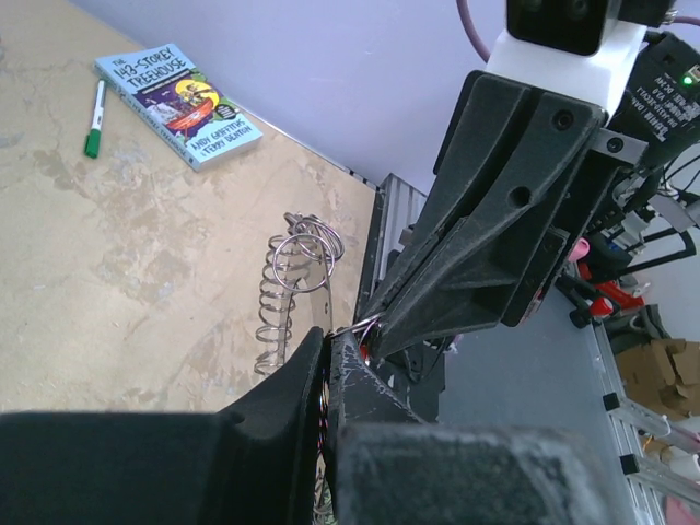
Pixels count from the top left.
Along the optical axis, pixel x=151, y=156 is offset behind pixel x=211, y=340 by 8.8 centimetres.
From the viewpoint of this photo, pixel x=538, y=368 is 73.6 centimetres away.
Between pixel x=25, y=154 and pixel x=413, y=327, the lens is nearest to pixel x=413, y=327.
Along the camera's viewing axis, pixel x=521, y=220 is 18.0 centimetres out.
Taking depth into account, pixel x=521, y=220 and pixel x=538, y=368 are 64.0 centimetres apart.
Pixel x=129, y=420 sits 3.2 centimetres from the camera.
